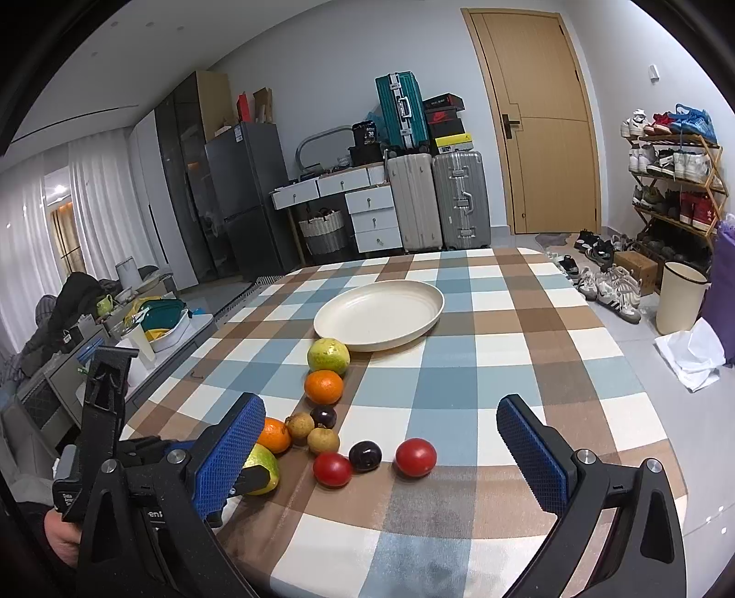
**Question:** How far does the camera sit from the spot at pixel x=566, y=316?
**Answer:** 331 millimetres

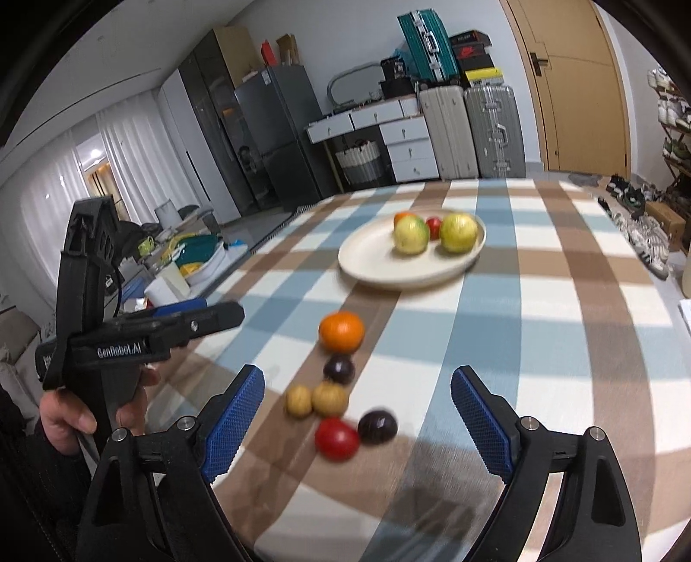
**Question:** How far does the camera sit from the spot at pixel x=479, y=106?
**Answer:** 1235 millimetres

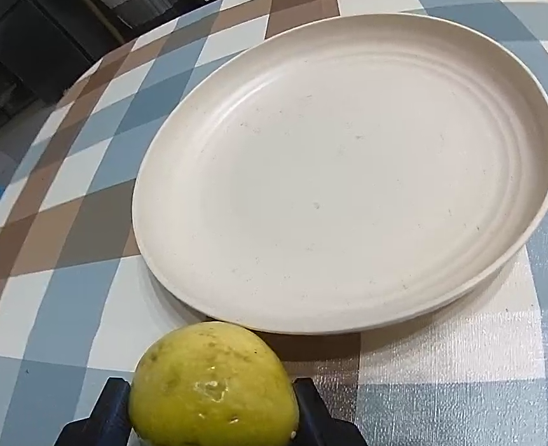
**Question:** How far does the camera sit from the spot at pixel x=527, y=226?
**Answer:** 105 millimetres

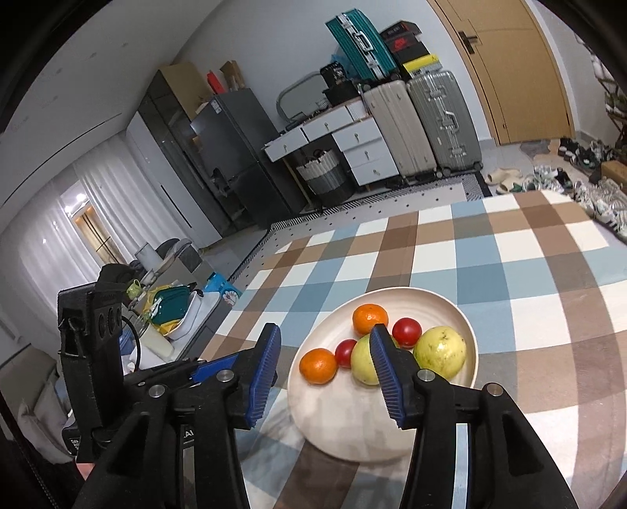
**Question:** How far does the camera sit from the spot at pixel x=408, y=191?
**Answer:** 1558 millimetres

